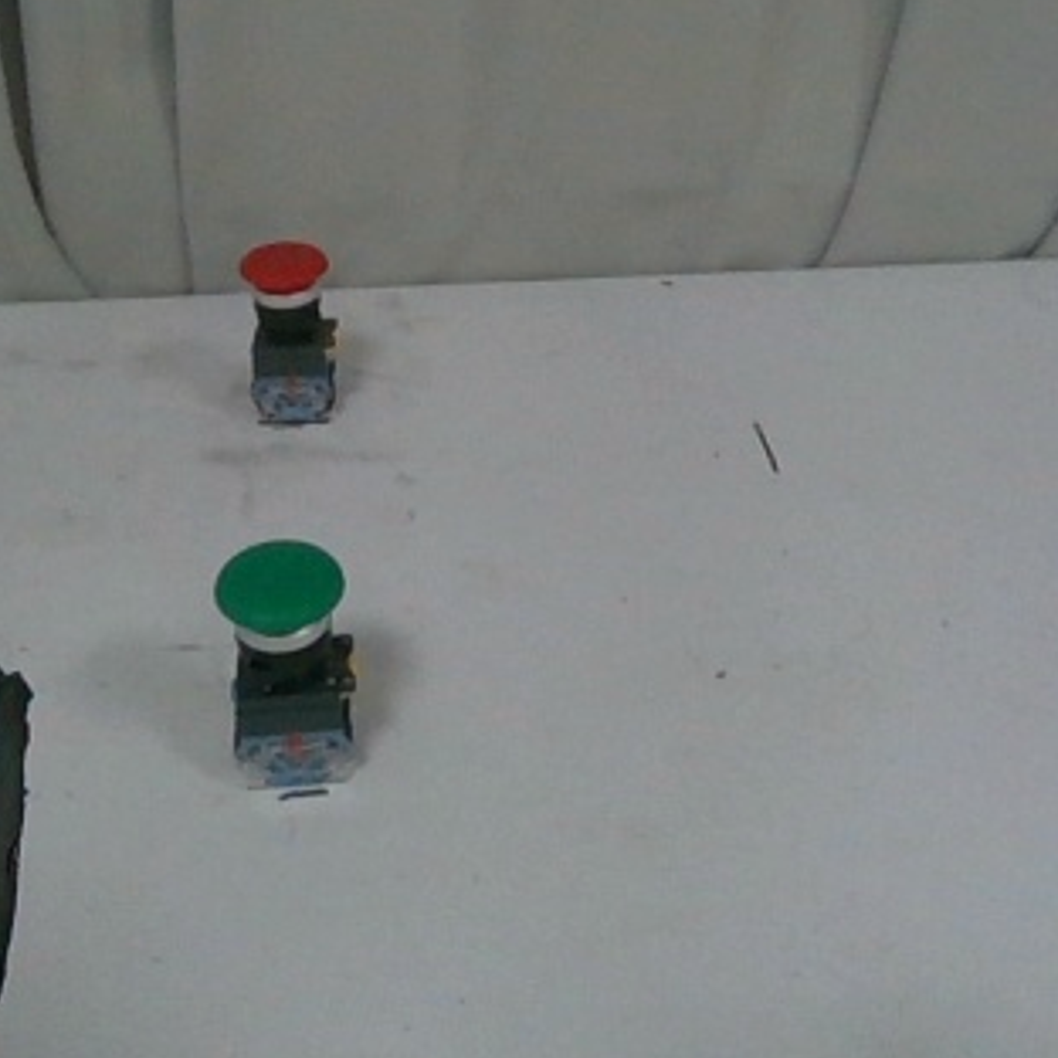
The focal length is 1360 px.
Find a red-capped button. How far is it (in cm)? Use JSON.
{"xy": [279, 269], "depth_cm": 57.6}
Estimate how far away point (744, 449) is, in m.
0.581
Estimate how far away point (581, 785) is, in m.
0.425
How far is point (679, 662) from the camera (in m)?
0.470
